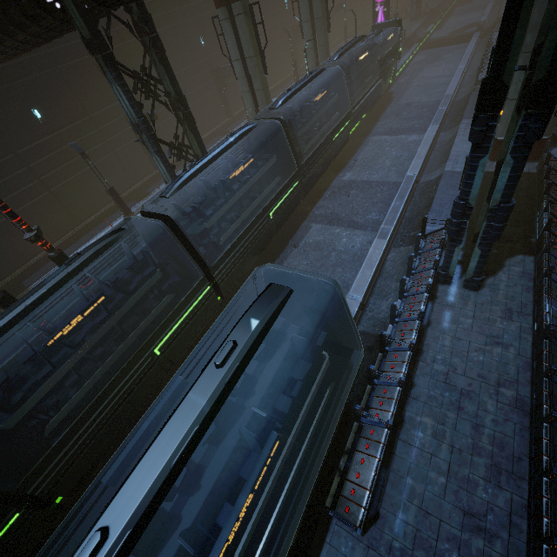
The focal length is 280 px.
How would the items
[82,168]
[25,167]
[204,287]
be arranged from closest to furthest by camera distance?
1. [204,287]
2. [25,167]
3. [82,168]

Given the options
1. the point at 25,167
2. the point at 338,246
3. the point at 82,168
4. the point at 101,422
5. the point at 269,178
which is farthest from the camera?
the point at 82,168

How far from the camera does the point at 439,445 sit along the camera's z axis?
291 inches

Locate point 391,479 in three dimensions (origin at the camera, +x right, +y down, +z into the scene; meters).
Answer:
(2.89, 5.17, 7.15)

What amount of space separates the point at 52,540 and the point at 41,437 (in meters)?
3.43

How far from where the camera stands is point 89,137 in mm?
21969

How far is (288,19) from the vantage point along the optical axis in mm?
38656

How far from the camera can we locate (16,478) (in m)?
7.89

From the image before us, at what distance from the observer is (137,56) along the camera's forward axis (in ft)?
78.0

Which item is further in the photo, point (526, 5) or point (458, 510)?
point (458, 510)

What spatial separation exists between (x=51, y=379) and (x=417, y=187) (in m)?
19.2

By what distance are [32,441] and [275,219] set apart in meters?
12.8

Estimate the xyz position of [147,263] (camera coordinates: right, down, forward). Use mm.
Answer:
(-4707, -547, 10008)

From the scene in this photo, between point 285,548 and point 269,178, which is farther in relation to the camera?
point 269,178

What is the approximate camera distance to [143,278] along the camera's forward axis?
10.5m

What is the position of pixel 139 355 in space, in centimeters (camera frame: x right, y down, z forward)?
(-476, 264, 955)

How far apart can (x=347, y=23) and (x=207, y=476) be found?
73.0m

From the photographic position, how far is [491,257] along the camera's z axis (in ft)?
36.0

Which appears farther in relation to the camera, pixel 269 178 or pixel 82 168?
pixel 82 168

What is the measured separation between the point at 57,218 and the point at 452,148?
28263mm

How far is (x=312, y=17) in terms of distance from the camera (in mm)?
23094

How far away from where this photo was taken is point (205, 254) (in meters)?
13.4

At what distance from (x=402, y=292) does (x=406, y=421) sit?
436cm
